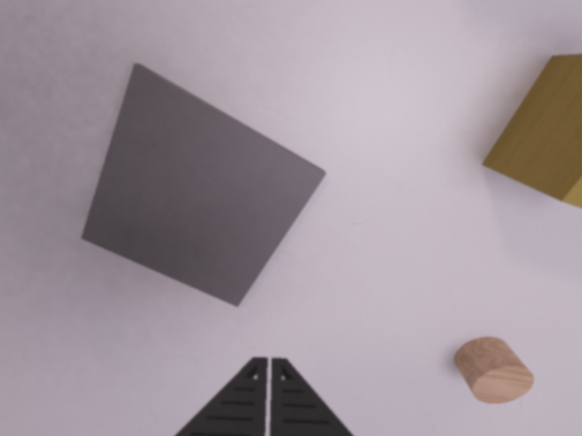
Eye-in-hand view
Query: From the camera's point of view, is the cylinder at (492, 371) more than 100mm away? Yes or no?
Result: Yes.
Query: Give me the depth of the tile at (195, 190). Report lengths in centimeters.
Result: Around 14.1cm.
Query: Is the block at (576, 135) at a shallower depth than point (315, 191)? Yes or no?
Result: Yes.
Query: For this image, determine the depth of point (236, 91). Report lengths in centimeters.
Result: Close to 13.1cm.
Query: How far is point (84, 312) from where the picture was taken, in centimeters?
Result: 17.6cm.
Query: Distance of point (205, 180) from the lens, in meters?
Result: Depth: 0.139m.
